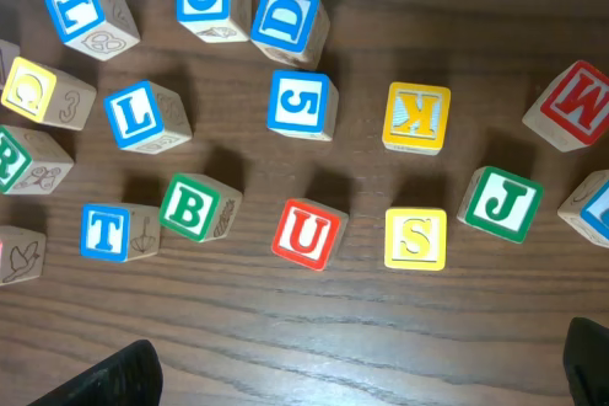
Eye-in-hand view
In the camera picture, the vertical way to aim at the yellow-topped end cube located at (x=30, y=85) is up.
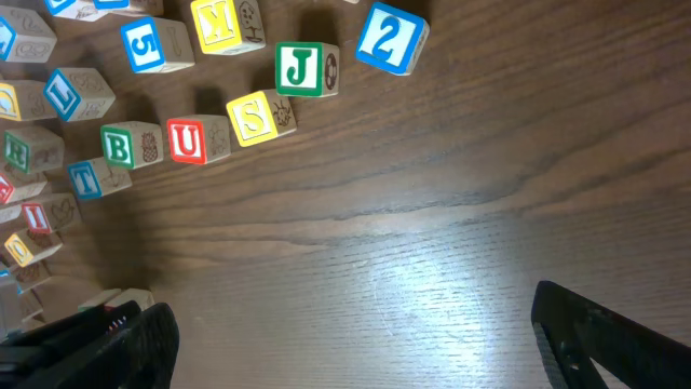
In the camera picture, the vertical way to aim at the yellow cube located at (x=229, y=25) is up.
